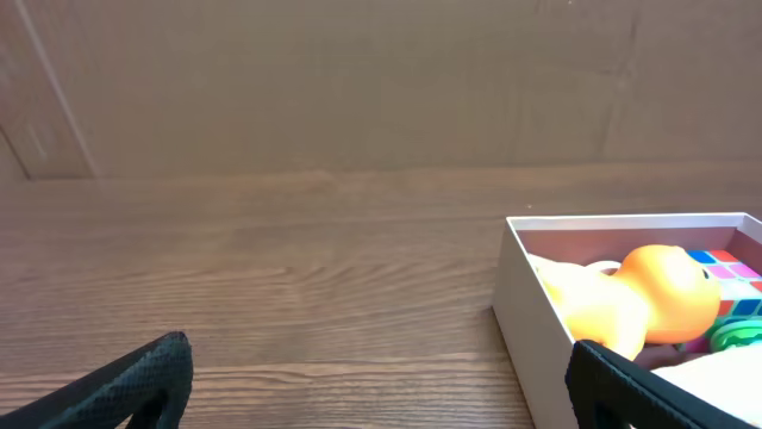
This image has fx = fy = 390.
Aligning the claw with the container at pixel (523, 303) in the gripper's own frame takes 95 mm right and 94 mm down.
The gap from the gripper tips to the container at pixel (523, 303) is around 190 mm.
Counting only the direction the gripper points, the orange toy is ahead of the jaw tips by 134 mm.
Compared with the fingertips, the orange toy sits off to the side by 185 mm right.
